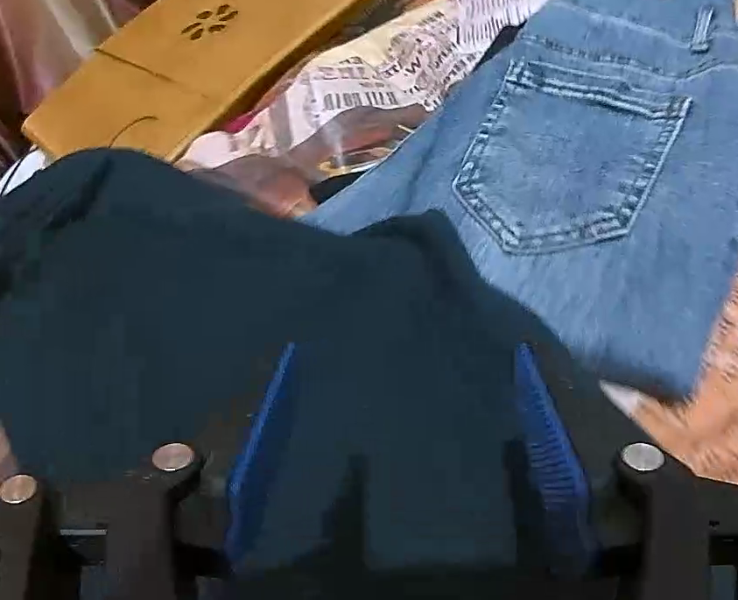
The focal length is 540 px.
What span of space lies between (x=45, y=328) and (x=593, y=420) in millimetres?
320

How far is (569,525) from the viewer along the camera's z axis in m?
0.074

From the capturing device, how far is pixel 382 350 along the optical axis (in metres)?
0.231

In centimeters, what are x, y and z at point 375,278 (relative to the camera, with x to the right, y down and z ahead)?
(0.3, -1.0, 24.9)

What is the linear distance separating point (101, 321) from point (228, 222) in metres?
0.095

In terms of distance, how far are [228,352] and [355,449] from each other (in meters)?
0.077

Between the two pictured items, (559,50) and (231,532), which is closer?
(231,532)

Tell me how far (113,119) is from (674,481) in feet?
2.119

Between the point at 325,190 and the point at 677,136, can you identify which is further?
the point at 325,190

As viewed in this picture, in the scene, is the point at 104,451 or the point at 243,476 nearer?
the point at 243,476

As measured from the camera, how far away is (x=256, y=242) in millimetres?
281

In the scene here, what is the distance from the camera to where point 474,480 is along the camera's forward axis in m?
0.207

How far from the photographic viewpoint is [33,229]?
0.326 metres

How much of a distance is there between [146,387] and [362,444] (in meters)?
0.112

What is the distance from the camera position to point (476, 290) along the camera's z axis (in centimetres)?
23.0

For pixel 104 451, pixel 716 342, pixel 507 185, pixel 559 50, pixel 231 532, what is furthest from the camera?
pixel 559 50

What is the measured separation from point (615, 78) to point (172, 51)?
1.782 feet

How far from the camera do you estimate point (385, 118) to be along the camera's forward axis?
409 mm

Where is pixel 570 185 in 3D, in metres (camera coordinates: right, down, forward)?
(0.103, -0.057, 0.260)

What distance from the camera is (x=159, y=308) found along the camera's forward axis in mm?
275

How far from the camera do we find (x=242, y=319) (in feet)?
0.845

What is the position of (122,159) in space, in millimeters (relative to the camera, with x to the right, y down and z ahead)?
(-178, -94, 349)

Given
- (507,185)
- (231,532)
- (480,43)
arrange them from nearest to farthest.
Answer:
1. (231,532)
2. (507,185)
3. (480,43)
